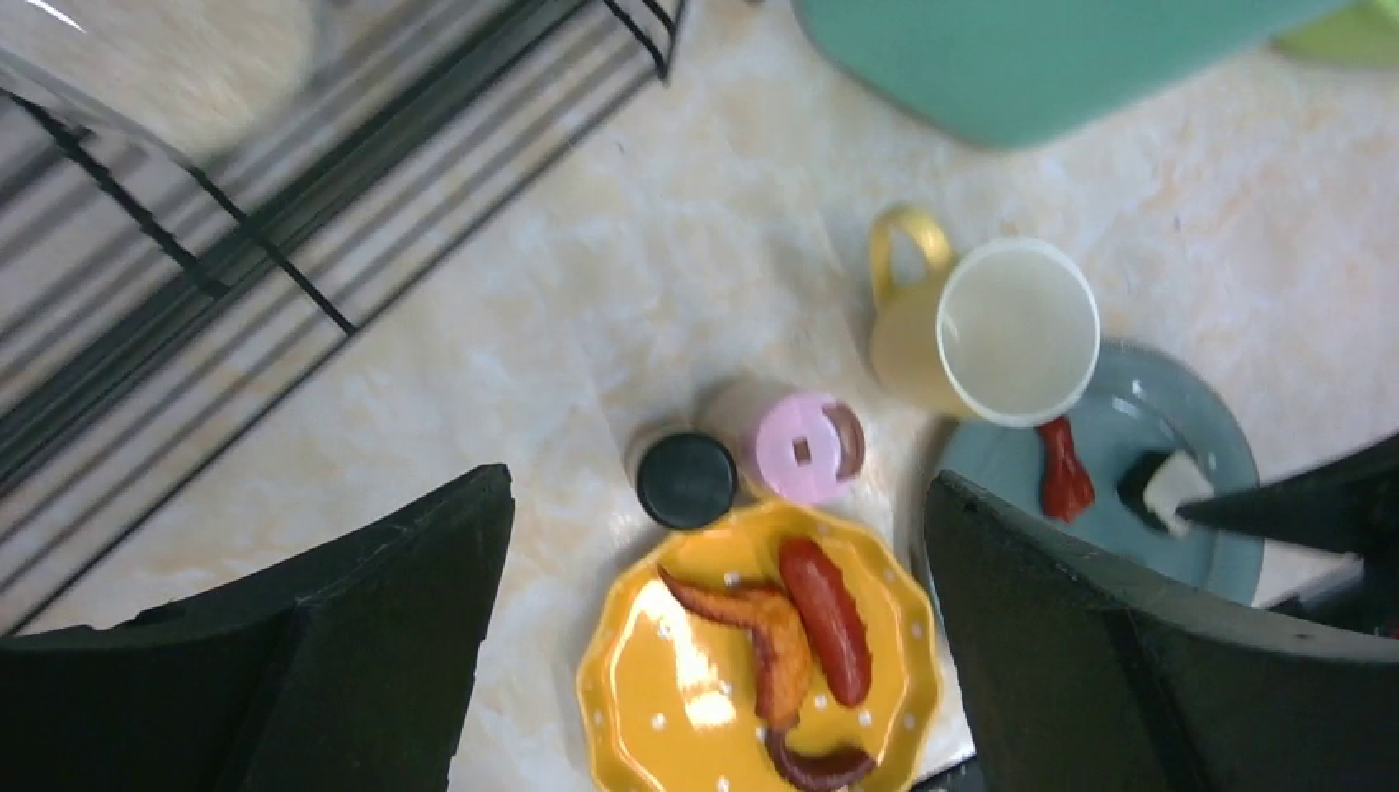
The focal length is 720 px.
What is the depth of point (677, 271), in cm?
38.9
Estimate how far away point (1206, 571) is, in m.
0.433
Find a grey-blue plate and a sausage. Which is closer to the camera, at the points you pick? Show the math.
Grey-blue plate: at (1149, 408), depth ≈ 42.6 cm
Sausage: at (814, 581), depth ≈ 36.3 cm
Comparison: 36.3 < 42.6
Closer to the camera: sausage
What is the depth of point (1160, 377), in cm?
42.2
